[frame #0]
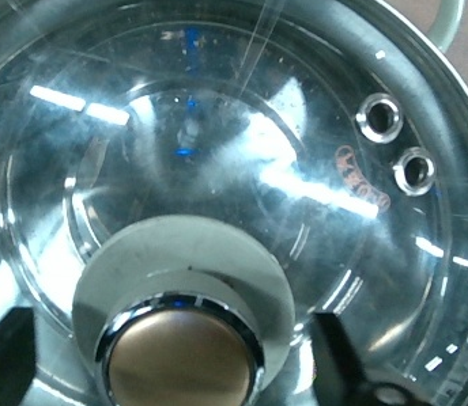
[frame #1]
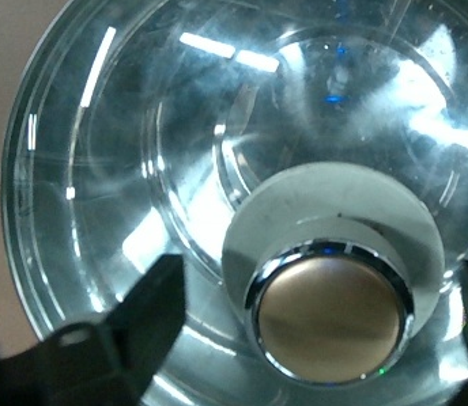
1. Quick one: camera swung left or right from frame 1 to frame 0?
right
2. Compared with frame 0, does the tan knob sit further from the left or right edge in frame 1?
left
